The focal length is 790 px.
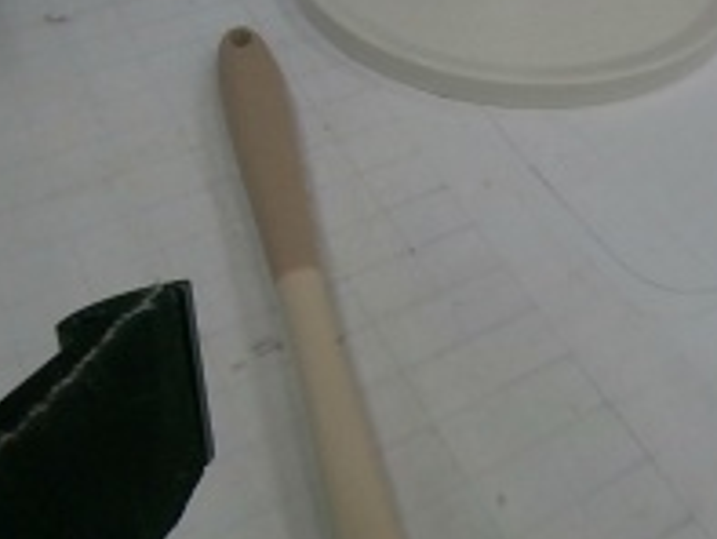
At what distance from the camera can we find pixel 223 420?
9.00 inches

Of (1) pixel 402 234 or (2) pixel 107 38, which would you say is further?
(2) pixel 107 38

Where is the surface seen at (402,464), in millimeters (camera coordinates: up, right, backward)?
(-53, 12, -216)

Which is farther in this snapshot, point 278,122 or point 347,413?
point 278,122

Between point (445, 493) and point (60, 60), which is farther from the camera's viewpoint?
point (60, 60)

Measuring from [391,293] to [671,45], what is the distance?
157mm

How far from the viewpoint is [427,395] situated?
0.747 feet

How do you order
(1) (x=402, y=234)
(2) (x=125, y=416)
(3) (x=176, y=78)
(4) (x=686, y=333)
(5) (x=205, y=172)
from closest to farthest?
1. (2) (x=125, y=416)
2. (4) (x=686, y=333)
3. (1) (x=402, y=234)
4. (5) (x=205, y=172)
5. (3) (x=176, y=78)

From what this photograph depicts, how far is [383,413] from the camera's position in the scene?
0.739 feet

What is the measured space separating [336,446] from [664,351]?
101 millimetres

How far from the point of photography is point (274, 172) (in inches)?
10.40

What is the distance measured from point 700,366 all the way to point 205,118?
0.197 meters

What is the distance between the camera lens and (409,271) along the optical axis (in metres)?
0.255

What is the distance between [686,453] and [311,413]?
10.4cm

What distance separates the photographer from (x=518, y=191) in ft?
0.895

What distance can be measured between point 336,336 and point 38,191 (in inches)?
4.80

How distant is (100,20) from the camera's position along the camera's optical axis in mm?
347

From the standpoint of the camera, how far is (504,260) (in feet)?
0.836

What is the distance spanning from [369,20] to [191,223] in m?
0.113

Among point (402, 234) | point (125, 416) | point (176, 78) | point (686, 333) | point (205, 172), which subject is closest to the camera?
point (125, 416)

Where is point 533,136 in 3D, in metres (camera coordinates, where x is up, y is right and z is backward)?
(0.050, 0.065, -0.289)

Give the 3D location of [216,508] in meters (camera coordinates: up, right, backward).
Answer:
(-0.062, -0.036, -0.213)

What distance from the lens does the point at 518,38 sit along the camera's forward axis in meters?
0.307
